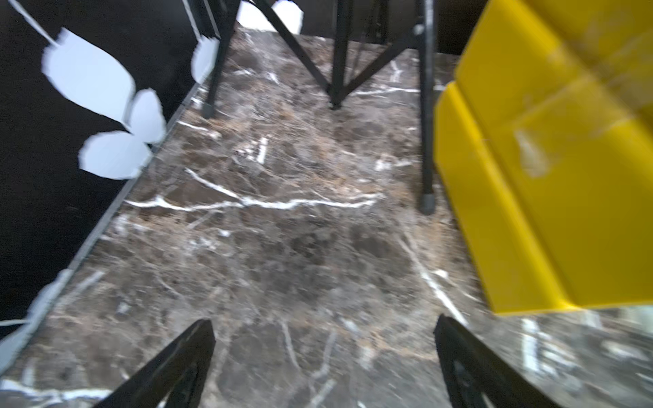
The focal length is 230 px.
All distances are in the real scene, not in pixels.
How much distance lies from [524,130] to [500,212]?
0.061 meters

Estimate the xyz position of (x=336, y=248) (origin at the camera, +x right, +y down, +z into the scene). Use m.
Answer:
(0.016, 0.049, 0.234)

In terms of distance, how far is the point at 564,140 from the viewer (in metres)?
0.136

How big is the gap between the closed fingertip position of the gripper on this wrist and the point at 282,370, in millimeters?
128

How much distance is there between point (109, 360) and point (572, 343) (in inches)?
15.45

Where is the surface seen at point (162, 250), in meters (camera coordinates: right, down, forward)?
(-0.163, 0.051, 0.236)

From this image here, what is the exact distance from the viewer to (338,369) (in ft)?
0.615

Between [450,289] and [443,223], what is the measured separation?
64 millimetres

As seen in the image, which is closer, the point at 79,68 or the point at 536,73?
the point at 536,73

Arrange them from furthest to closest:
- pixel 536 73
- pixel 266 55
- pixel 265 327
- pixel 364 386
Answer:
pixel 266 55 > pixel 265 327 > pixel 364 386 > pixel 536 73

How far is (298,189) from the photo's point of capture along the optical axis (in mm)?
266

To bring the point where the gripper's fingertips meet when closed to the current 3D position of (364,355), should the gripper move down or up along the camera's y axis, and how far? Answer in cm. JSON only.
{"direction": "down", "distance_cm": 7.3}

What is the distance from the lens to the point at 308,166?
28.1cm

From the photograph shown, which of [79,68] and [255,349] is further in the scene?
[79,68]

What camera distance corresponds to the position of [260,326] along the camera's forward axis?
0.664 ft

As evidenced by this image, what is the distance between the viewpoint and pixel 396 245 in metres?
0.234

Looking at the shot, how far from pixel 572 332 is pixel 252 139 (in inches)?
14.69

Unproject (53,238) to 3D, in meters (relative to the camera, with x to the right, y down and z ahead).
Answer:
(-0.290, 0.042, 0.247)

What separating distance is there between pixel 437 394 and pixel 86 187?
41.5 cm

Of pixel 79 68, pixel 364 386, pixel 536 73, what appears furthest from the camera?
pixel 79 68

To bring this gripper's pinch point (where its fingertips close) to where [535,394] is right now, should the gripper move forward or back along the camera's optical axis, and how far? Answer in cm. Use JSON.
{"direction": "back", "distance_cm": 3.8}

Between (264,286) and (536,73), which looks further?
(264,286)

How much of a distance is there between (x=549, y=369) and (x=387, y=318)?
5.17 inches

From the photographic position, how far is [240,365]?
19.0cm

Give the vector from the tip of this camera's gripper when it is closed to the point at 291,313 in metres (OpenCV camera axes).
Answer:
(-0.026, 0.048, 0.112)

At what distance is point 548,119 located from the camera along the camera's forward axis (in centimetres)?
14.3

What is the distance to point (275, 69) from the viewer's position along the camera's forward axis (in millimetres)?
371
